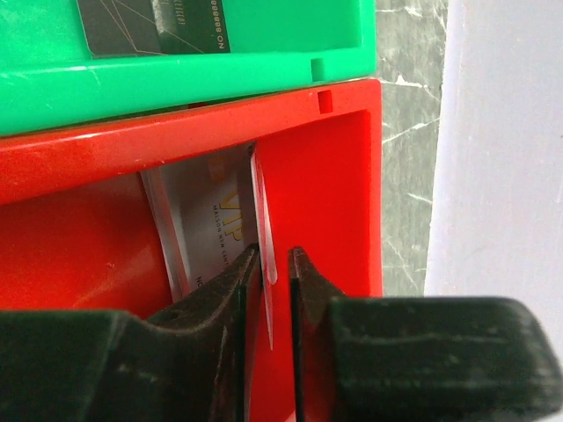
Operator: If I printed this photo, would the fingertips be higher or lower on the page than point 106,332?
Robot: higher
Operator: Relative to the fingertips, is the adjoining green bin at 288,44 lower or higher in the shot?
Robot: higher
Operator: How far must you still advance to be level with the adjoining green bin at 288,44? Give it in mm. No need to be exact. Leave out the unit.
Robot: 56
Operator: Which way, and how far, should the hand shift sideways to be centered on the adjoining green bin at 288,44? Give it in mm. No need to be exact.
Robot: 3 to the right
